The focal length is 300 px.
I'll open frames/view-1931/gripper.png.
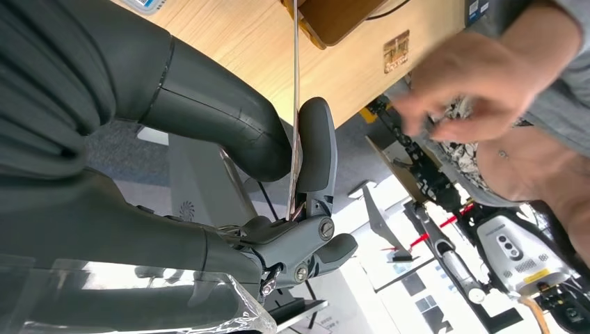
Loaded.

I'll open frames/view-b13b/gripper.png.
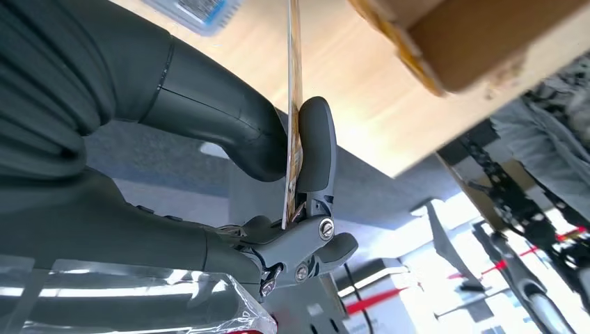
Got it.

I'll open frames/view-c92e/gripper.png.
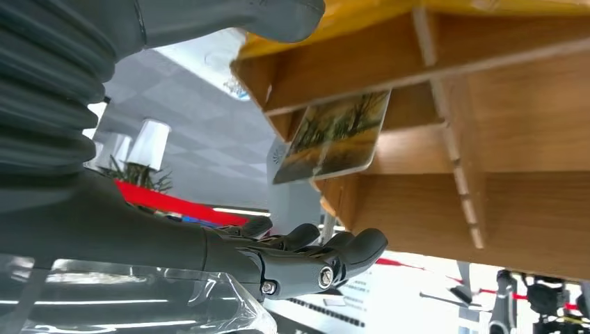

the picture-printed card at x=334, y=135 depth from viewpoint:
0.15 metres
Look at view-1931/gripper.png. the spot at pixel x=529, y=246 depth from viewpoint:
1.46 metres
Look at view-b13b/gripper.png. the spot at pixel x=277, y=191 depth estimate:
1.24 metres
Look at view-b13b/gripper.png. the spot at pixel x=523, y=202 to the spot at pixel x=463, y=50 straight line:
1.78 metres
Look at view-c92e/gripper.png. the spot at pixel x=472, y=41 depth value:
0.11 metres
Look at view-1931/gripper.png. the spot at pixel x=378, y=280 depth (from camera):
5.56 metres
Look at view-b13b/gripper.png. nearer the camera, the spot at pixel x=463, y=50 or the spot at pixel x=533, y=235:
the spot at pixel x=463, y=50
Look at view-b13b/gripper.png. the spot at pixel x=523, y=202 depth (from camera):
1.55 metres
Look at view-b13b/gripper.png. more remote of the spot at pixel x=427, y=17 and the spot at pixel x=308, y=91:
the spot at pixel x=308, y=91
